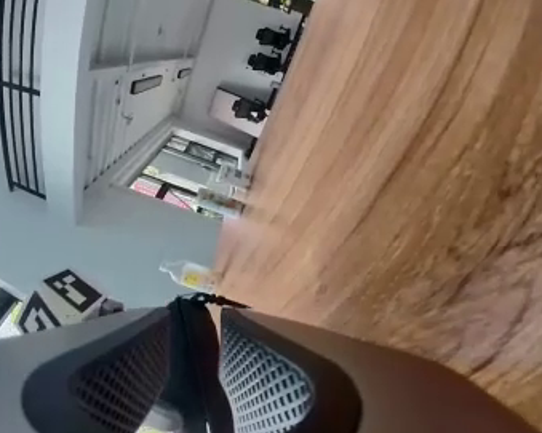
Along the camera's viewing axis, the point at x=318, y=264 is 10.3 in out.
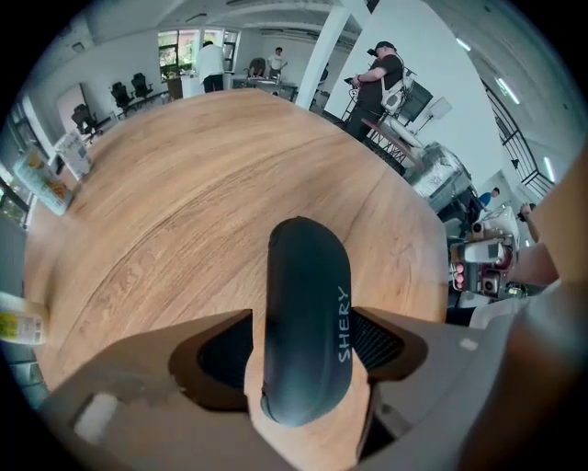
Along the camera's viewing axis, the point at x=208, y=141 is 7.7 in out.
